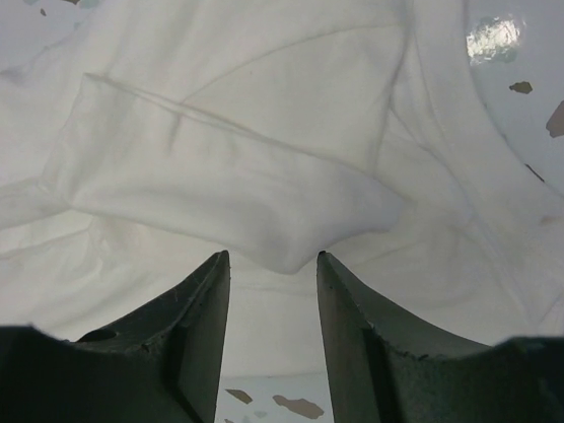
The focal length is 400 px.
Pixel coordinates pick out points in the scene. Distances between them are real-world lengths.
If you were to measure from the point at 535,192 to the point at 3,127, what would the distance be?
0.32 m

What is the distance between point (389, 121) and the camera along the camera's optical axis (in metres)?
0.19

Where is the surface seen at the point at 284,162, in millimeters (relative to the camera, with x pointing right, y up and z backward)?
(1, 25, -210)

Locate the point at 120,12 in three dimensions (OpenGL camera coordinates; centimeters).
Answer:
(-9.1, 11.2, -22.2)

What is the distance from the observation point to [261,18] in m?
0.20

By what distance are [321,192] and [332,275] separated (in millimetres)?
93

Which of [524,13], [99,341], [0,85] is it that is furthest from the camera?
[0,85]

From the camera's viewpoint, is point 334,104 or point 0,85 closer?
point 334,104

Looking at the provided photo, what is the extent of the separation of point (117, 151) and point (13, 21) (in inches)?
4.89

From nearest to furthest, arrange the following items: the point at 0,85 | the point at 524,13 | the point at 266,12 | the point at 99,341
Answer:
the point at 99,341 < the point at 524,13 < the point at 266,12 < the point at 0,85

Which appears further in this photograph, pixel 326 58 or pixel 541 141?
pixel 326 58

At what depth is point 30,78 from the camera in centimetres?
25.4

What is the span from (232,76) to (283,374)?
0.17 meters

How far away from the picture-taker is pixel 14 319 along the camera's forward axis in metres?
0.30

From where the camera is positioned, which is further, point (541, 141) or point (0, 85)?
point (0, 85)

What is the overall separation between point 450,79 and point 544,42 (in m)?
0.04

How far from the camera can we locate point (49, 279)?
11.17 inches

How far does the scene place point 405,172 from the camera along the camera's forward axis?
0.642ft

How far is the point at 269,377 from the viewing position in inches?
9.54

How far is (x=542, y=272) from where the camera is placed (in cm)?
18.5

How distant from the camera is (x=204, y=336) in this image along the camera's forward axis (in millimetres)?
98

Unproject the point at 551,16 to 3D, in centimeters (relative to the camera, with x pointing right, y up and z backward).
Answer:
(11.2, 8.1, -16.6)

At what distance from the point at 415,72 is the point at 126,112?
148 millimetres
